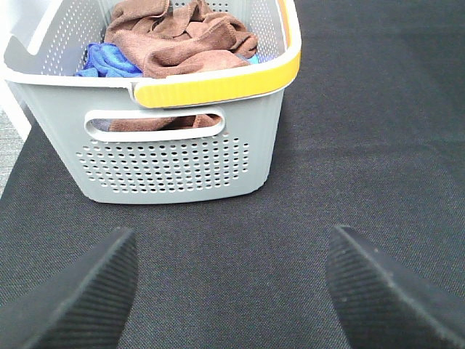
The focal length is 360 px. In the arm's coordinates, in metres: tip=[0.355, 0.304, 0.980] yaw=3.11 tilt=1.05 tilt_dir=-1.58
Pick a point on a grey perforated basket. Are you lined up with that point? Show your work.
Grey perforated basket: at (168, 157)
Spot straight below the gripper: below the picture
Error right in the picture ≈ -0.061 m
Error up in the picture ≈ 0.170 m
Picture right, in the arm's axes = (cos(yaw), sin(yaw)) = (cos(3.11), sin(3.11)) = (-1.000, 0.032)
Picture up, in the arm's axes = (-sin(yaw), cos(yaw)) = (-0.032, -1.000)
Move = error right × picture right + error up × picture up = -0.061 × (-1.000, 0.032) + 0.170 × (-0.032, -1.000) = (0.056, -0.172) m
Goal = tip + move = (0.355, 0.304) + (0.056, -0.172) = (0.411, 0.132) m
Length of the move = √(0.056² + (-0.172)²) = 0.181 m
Lined up (within 0.02 m)? 0.181 ≥ 0.02, so no
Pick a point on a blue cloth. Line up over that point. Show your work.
Blue cloth: at (106, 59)
Spot straight below the gripper: below the picture
Error right in the picture ≈ -0.168 m
Error up in the picture ≈ 0.356 m
Picture right, in the arm's axes = (cos(yaw), sin(yaw)) = (cos(3.11), sin(3.11)) = (-1.000, 0.032)
Picture up, in the arm's axes = (-sin(yaw), cos(yaw)) = (-0.032, -1.000)
Move = error right × picture right + error up × picture up = -0.168 × (-1.000, 0.032) + 0.356 × (-0.032, -1.000) = (0.157, -0.361) m
Goal = tip + move = (0.355, 0.304) + (0.157, -0.361) = (0.512, -0.057) m
Length of the move = √(0.157² + (-0.361)²) = 0.394 m
Lined up before moving (within 0.02 m)? 0.394 ≥ 0.02, so no
